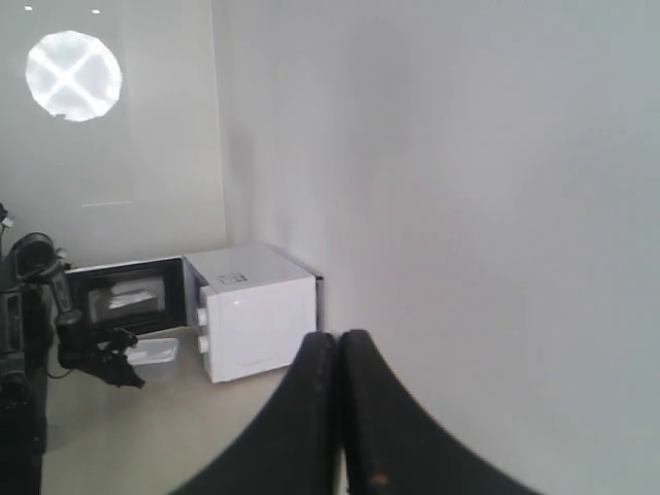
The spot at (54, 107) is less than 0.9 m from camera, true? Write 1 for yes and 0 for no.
0
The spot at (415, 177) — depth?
Estimated at 0.95 m.
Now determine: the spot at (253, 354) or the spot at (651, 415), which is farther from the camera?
The spot at (253, 354), by depth.
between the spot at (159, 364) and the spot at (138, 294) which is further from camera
I think the spot at (138, 294).
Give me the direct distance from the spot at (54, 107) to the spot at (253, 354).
It's about 1.26 m.
